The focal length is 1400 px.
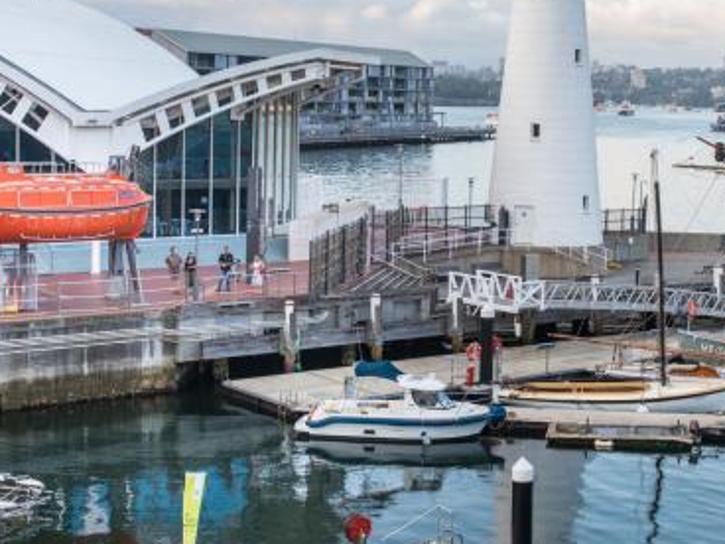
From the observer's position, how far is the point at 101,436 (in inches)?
1360

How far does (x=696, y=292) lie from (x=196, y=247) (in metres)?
16.3

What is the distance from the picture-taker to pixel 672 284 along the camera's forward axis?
4703 centimetres

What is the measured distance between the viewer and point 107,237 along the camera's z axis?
38.4 metres

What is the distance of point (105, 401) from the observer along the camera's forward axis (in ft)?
123

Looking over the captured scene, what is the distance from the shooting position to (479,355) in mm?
38616

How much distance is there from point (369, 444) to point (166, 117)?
15749 mm

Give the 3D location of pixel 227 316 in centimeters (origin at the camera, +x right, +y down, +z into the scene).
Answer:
(-368, 120, 3934)

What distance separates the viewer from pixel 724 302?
150 feet

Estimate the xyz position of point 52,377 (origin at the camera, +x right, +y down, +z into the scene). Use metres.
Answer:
(-7.75, 2.62, 36.49)

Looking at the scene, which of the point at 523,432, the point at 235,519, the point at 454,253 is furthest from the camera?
the point at 454,253

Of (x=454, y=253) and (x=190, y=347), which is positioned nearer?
(x=190, y=347)

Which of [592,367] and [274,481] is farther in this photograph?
[592,367]

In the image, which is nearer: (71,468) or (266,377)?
(71,468)

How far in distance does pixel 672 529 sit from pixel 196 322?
15.9 m

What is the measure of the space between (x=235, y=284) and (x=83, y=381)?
694cm

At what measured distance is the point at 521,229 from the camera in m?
45.8

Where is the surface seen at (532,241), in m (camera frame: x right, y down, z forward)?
(5.56, -0.99, 45.66)

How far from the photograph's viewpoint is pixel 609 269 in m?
47.1

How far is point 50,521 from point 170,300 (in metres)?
13.2

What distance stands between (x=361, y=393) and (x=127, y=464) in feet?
20.6

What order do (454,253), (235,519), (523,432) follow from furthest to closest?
1. (454,253)
2. (523,432)
3. (235,519)

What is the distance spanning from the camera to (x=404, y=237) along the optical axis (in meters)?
48.5
